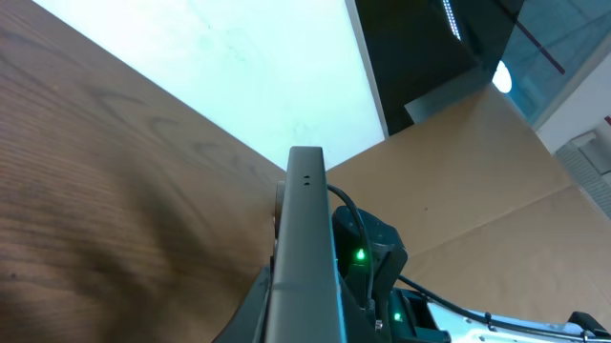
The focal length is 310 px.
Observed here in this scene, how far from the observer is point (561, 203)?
35.43 inches

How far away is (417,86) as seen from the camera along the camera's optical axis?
0.924 m

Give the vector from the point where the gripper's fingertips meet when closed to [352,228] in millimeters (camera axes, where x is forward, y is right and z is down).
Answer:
(152, 37, 11)

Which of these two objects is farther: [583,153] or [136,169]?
[583,153]

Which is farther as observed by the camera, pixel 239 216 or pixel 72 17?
pixel 239 216

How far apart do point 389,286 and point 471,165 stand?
89.5 cm

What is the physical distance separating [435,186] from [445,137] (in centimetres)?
17.7

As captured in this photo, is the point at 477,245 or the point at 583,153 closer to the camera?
the point at 477,245

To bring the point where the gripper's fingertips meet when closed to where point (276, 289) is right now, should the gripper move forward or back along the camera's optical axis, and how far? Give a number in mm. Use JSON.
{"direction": "back", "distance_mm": 22}

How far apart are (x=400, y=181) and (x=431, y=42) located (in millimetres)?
479

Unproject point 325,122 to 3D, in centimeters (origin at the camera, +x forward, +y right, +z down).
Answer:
(89.8, 4.9, -14.3)

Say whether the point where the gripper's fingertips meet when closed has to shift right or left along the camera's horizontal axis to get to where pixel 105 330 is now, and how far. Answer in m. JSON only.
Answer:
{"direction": "left", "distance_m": 0.173}

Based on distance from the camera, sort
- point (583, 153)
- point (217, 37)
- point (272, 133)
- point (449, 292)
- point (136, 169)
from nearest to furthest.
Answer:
point (136, 169) → point (217, 37) → point (272, 133) → point (449, 292) → point (583, 153)

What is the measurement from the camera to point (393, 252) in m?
0.250

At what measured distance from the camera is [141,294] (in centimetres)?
31.3

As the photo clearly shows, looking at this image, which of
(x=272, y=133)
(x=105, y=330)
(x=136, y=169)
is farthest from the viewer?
(x=272, y=133)

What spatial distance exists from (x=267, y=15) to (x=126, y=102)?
0.261 m

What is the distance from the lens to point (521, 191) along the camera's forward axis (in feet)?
3.099

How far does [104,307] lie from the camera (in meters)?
0.272

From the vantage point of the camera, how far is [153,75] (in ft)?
1.746

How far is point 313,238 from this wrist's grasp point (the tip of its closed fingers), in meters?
0.016

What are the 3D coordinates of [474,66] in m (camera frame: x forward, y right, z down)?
(0.964, 0.520, -0.332)

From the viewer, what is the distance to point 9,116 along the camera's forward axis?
0.898 feet

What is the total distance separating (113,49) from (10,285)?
0.370 metres

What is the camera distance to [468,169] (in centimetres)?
101.6

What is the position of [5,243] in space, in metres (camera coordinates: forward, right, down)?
(0.226, -0.223, 0.053)

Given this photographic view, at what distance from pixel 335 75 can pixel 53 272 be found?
0.628 m
